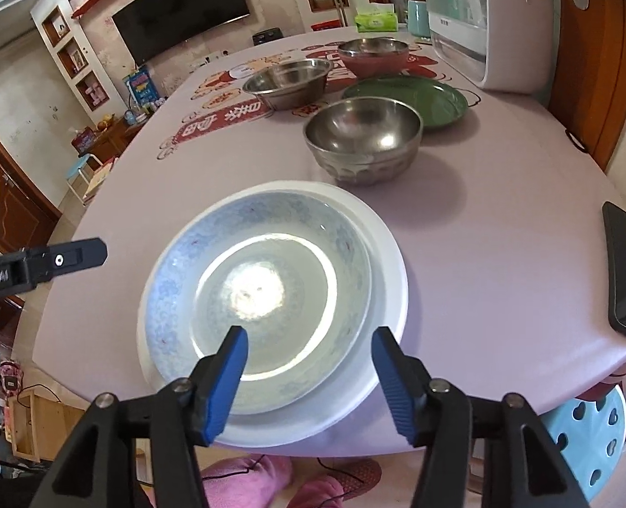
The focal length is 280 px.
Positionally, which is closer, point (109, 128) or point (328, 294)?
point (328, 294)

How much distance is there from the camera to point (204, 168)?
351 mm

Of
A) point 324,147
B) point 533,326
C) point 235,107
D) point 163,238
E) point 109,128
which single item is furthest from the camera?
point 109,128

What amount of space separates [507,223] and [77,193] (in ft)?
11.75

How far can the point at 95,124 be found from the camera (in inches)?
76.03

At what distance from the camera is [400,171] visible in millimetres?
226

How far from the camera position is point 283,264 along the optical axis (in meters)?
0.22

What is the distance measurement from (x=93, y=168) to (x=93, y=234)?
98.36 inches

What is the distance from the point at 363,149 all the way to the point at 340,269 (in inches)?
4.89

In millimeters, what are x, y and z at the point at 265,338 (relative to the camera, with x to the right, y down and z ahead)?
(-34, 61, 191)

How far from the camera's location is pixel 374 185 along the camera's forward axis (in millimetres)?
257

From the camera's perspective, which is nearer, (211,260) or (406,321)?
(406,321)

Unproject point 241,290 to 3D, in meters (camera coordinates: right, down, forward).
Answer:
(-0.058, 0.029, 0.219)

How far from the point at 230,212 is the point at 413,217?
16.2cm

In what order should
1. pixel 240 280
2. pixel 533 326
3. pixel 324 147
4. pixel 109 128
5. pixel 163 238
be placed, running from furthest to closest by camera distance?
pixel 109 128
pixel 163 238
pixel 324 147
pixel 240 280
pixel 533 326

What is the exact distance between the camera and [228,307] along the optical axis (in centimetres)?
21.2

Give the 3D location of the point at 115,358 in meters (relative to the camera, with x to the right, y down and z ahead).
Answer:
(-0.201, 0.105, 0.212)

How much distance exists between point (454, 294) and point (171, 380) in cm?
21.1

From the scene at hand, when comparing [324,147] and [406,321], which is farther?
[324,147]

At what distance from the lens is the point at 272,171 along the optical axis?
30.6 cm

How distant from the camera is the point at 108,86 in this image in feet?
5.51

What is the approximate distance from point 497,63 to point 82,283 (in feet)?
2.29

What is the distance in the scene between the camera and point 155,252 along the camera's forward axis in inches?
10.96
